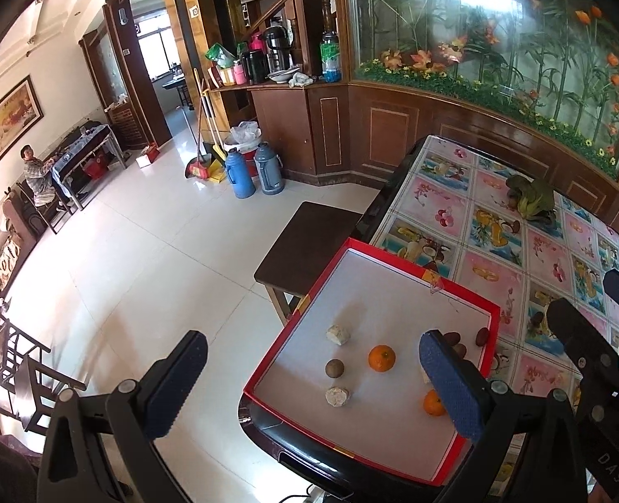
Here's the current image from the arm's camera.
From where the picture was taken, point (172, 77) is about 138.2 in away.
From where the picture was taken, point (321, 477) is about 8.5 in away.
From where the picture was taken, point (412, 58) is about 37.6 in away.
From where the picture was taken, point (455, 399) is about 2.7 in away.
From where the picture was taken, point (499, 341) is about 11.1 in away.
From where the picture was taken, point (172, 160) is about 95.2 in away.
